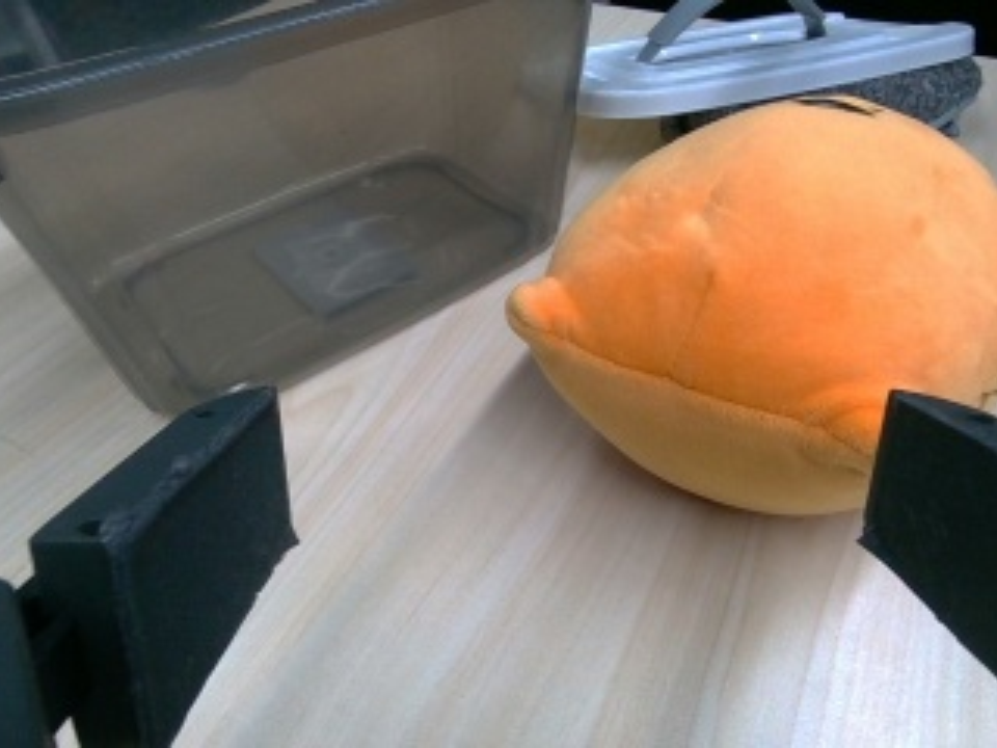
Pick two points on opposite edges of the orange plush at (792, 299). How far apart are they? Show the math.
Real size ≈ 11.8 cm
Endpoints: (613, 441), (970, 160)
Size in pixels = sqrt((970 - 613)^2 + (441 - 160)^2) = 454 px
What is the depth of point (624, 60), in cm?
39.3
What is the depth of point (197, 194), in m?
0.191
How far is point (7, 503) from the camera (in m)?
0.223
